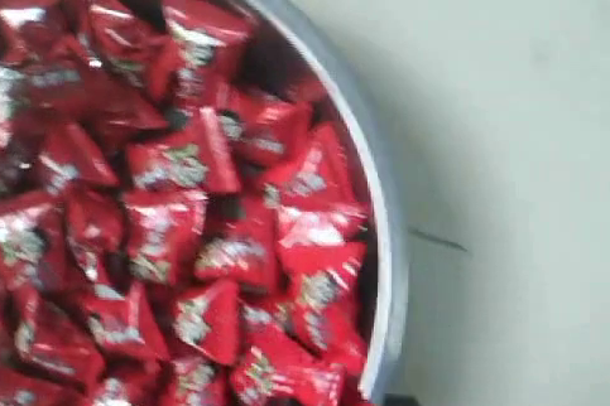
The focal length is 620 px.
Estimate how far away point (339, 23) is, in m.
0.224
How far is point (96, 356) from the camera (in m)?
0.209
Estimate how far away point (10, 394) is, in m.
0.209
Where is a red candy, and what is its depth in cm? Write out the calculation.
Position in the image: (166, 220)
Opposite edges: (165, 193), (165, 284)
Size in the image = 284 - 193 = 91 px
Physical size ~ 3.1 cm
Distance from the camera = focal length * physical size / size in the image = 620 * 3.1 / 91 = 21.1 cm
